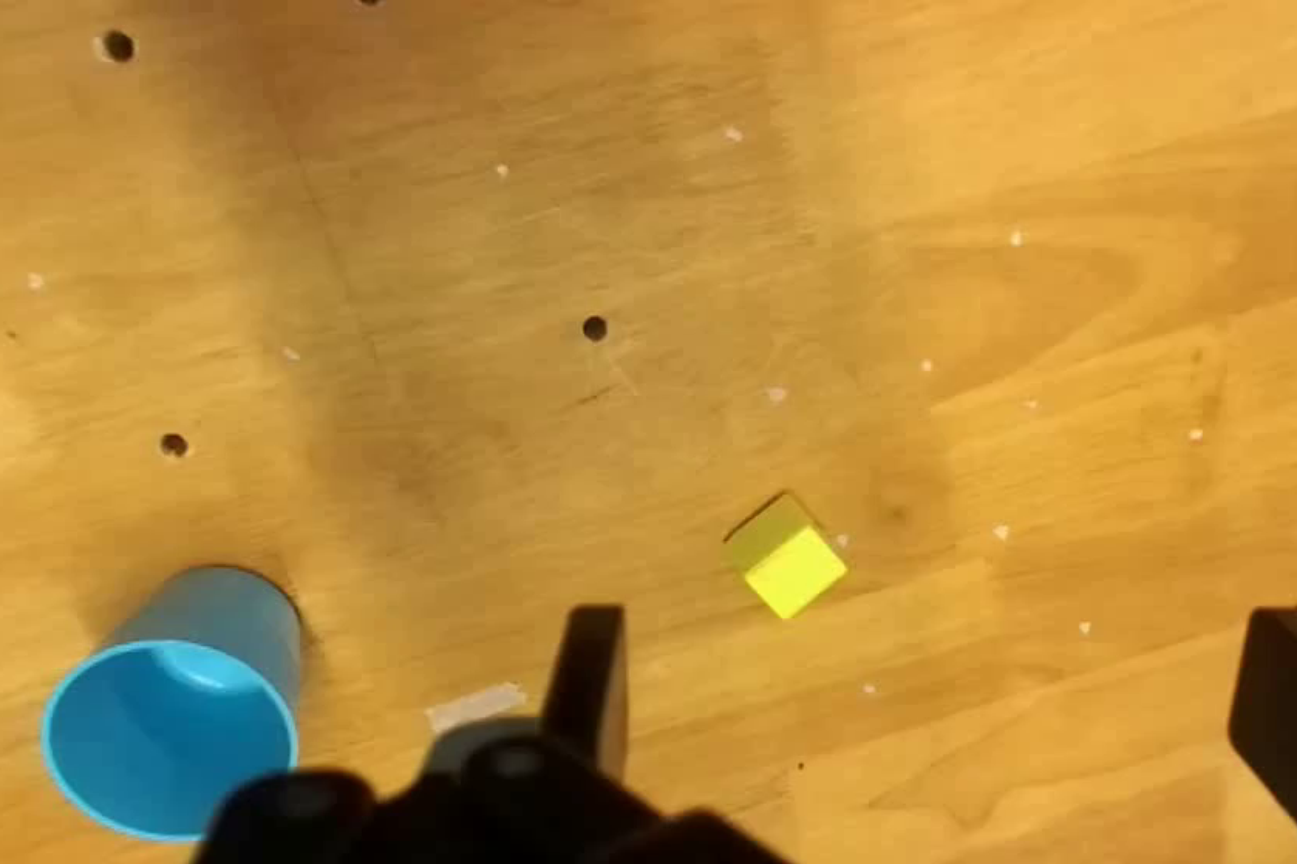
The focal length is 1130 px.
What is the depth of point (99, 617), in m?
0.432
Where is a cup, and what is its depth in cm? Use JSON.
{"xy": [166, 728], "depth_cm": 42.1}
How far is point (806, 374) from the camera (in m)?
0.445
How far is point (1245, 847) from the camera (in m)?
0.587
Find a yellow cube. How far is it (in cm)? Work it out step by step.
Position in the image: (784, 558)
Endpoints: (752, 516), (817, 597)
Span in the image = sqrt((817 - 752)^2 + (597 - 516)^2) = 104 px
Physical span: about 4.2 cm
Distance = focal length * physical span / span in the image = 1130 * 4.2 / 104 = 45.6 cm
